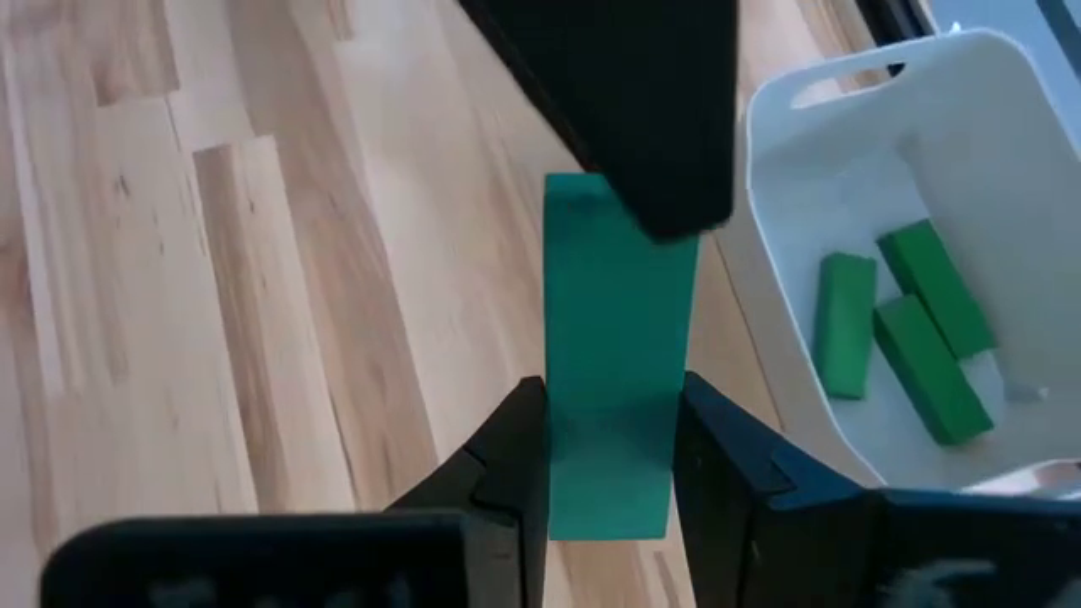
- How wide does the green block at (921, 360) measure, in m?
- Roughly 0.028 m.
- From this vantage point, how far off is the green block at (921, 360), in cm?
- 27.8 cm from the camera.
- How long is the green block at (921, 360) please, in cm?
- I'd say 7.7 cm.
